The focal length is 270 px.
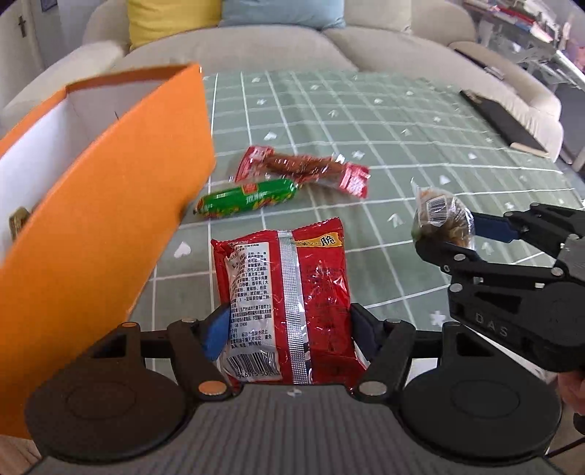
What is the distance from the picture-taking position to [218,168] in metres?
0.271

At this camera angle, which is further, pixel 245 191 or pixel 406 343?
pixel 245 191

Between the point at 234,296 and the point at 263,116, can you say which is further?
the point at 263,116

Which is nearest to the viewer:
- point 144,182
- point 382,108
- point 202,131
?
point 144,182

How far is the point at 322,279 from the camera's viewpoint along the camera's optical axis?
148 millimetres

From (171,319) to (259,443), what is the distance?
0.523 feet

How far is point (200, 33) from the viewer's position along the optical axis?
638 mm

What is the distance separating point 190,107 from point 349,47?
2.095 feet

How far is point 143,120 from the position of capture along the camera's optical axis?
141 millimetres

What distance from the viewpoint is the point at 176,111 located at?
0.564 feet

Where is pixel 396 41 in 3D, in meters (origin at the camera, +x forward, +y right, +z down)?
(0.665, 0.333, -0.668)

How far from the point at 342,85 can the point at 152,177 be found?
15.04 inches

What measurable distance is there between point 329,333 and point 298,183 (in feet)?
0.503

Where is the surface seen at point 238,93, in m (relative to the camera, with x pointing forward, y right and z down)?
(0.380, -0.090, -0.240)

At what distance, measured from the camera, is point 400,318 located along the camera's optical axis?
0.187m

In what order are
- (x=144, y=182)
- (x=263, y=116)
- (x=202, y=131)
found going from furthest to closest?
(x=263, y=116)
(x=202, y=131)
(x=144, y=182)

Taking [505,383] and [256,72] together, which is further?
[256,72]

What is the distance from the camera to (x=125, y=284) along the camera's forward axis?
0.542ft

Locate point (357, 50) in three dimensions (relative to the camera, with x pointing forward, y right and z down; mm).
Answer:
(581, 167, -520)

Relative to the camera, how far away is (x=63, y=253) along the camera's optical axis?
10.4 cm

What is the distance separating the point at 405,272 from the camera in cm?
21.0

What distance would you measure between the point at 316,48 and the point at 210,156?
51.6 centimetres

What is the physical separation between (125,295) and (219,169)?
6.30 inches
